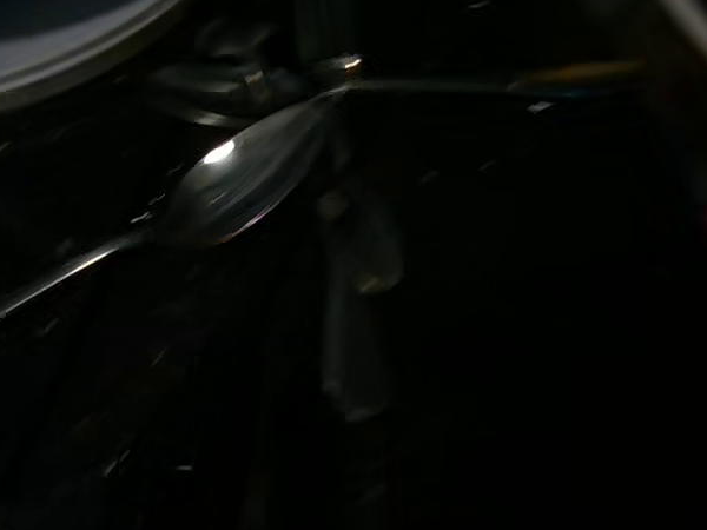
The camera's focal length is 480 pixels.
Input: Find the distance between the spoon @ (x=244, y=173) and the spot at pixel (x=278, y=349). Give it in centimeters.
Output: Roughly 4.8 centimeters in a straight line.
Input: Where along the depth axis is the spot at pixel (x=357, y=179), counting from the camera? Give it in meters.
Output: Roughly 0.159 meters from the viewpoint.
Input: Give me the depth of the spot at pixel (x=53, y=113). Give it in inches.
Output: Roughly 8.5 inches from the viewpoint.
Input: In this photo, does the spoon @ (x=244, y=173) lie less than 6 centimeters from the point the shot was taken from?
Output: No.
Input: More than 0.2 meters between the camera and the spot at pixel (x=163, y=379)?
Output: No.
